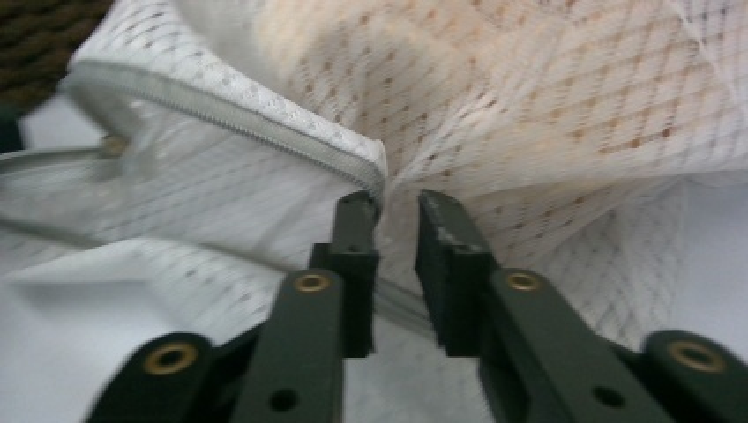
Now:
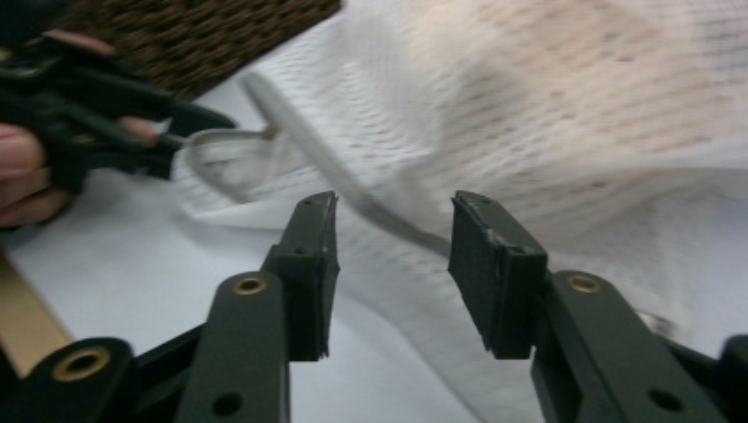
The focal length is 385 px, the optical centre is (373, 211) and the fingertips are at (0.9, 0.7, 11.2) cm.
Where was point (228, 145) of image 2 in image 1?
[45, 172]
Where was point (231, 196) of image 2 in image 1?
[65, 241]
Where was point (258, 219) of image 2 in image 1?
[111, 267]
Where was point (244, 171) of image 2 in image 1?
[74, 208]
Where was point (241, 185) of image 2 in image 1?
[75, 225]
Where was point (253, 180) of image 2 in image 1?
[92, 216]
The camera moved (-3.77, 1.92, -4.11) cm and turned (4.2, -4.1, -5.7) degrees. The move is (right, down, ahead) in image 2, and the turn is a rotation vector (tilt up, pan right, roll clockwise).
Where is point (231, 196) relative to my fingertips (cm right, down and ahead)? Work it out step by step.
In image 1: (65, 241)
Lens distortion: small
Without the rotation = (65, 241) rotated by (-4.2, 4.1, 5.7) degrees = (104, 239)
Parallax in x = 104 - 231 = -127 px
Pixels from centre = 104 - 373 = -269 px
Depth = (focal length * move right - pixels from centre * move ahead) / parallax = (385 * (-3.77) - (-269) * (-4.11)) / (-127) = (-1451.45 - 1105.59) / (-127) = -2557.04 / (-127) = 20.1 cm
Right of the camera = (x - centre x) * depth / focal length = (231 - 373) * 20.1 / 385 = -7.4 cm
Down from the camera = (y - centre y) * depth / focal length = (196 - 211) * 20.1 / 385 = -0.8 cm
Offset = (right, down, depth) - fingertips = (-7.4, -0.8, 20.1) - (0.9, 0.7, 11.2) = (-8.3, -1.5, 8.9) cm
Between the fingers? no
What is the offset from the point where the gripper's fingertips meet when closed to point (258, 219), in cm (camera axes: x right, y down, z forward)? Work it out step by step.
In image 1: (111, 267)
Lens distortion: small
Without the rotation = (111, 267) rotated by (-4.2, 4.1, 5.7) degrees = (142, 269)
Parallax in x = 142 - 258 = -116 px
Pixels from centre = 142 - 373 = -231 px
Depth = (focal length * move right - pixels from centre * move ahead) / parallax = (385 * (-3.77) - (-231) * (-4.11)) / (-116) = (-1451.45 - 949.41) / (-116) = -2400.86 / (-116) = 20.7 cm
Right of the camera = (x - centre x) * depth / focal length = (258 - 373) * 20.7 / 385 = -6.2 cm
Down from the camera = (y - centre y) * depth / focal length = (219 - 211) * 20.7 / 385 = 0.4 cm
Offset = (right, down, depth) - fingertips = (-6.2, 0.4, 20.7) - (0.9, 0.7, 11.2) = (-7.1, -0.3, 9.5) cm
Between the fingers? no
